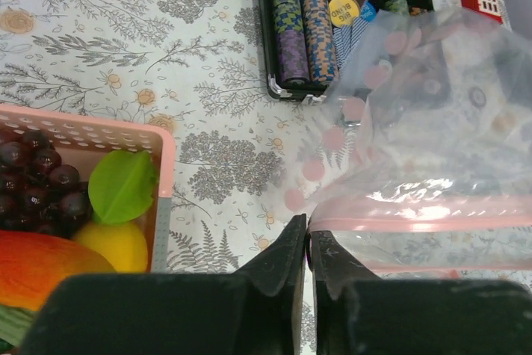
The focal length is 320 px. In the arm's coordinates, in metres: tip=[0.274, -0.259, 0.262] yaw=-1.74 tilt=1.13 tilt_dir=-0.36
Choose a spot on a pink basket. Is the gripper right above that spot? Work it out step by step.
Pink basket: pixel (84, 136)
Where the gripper would land: (227, 242)
Gap right in the picture ≈ -0.145 m
Gap up in the picture ≈ 0.094 m
Picture right, in the arm's axes = (cos(yaw), sin(yaw)) = (cos(-1.74), sin(-1.74)) = (-0.168, -0.986)
Picture up, in the arm's axes = (-sin(yaw), cos(yaw)) = (0.986, -0.168)
Move = gap right · picture right + gap up · picture up = -0.145 · (-0.168, -0.986) + 0.094 · (0.986, -0.168) = (0.117, 0.127) m
New position = tip + move = (0.274, -0.259) + (0.117, 0.127) = (0.391, -0.132) m
Distance to move = √(0.117² + 0.127²) = 0.173 m
Lined up (within 0.02 m)? 0.173 ≥ 0.02, so no
